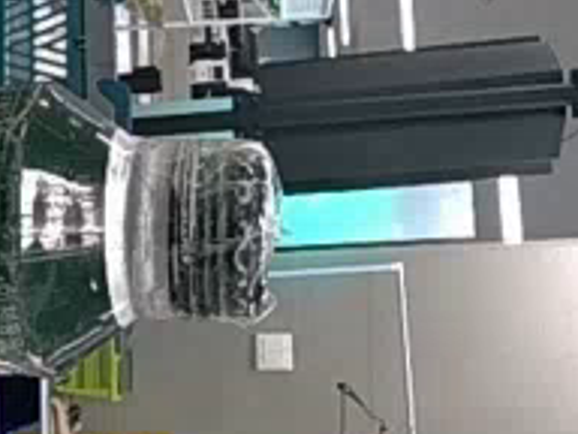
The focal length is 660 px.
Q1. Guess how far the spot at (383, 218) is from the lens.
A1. Estimated at 8 ft.

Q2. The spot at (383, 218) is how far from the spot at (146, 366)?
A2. ~3 ft

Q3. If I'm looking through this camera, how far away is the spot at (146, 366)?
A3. Around 7 ft.

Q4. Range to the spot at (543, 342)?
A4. Depth: 7 ft.

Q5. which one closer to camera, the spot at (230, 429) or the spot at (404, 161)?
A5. That's the spot at (404, 161).

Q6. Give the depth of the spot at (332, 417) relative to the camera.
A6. It's about 7 ft away.

